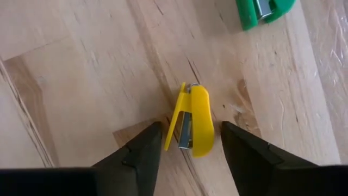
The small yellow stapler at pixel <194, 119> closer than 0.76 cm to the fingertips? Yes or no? No
